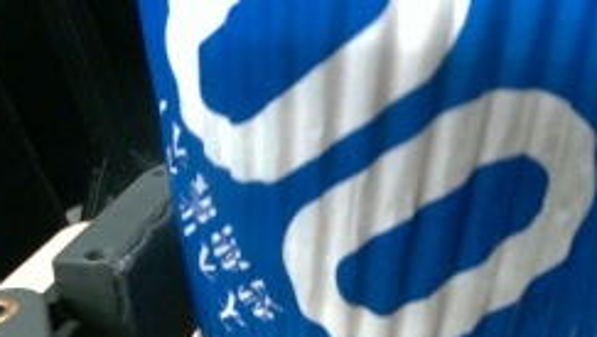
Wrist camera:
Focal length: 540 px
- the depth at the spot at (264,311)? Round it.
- Roughly 6 centimeters.
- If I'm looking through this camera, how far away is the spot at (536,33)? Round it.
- Roughly 4 centimeters.
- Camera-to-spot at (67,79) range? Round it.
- Roughly 134 centimeters.
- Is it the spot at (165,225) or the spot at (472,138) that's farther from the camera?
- The spot at (165,225).
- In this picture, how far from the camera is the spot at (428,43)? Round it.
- Roughly 4 centimeters.
